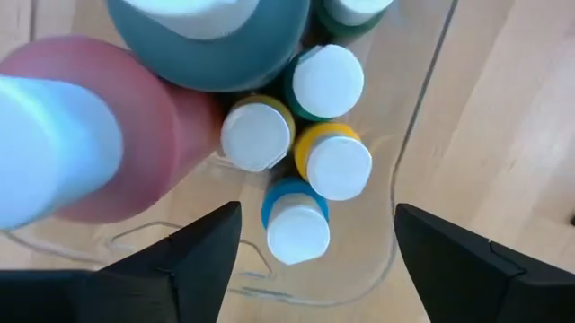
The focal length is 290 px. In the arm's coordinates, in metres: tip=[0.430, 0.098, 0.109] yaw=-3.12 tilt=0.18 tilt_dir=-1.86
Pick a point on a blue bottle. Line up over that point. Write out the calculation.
Blue bottle: at (295, 222)
Going straight down, the gripper lands at: (313, 206)
Gap right in the image: about -0.007 m
Gap up in the image: about -0.007 m
Image right, in the arm's axes = (cos(yaw), sin(yaw)) = (cos(-3.12), sin(-3.12)) = (-1.000, -0.022)
Image up, in the arm's axes = (-sin(yaw), cos(yaw)) = (0.022, -1.000)
Move = gap right * image right + gap up * image up = -0.007 * (-1.000, -0.022) + (-0.007) * (0.022, -1.000) = (0.007, 0.007) m
Goal = tip + move = (0.430, 0.098) + (0.007, 0.007) = (0.437, 0.105) m
Length of the move = sqrt(0.007^2 + 0.007^2) = 0.010 m
Lined up already (within 0.02 m)? 0.010 < 0.02, so yes
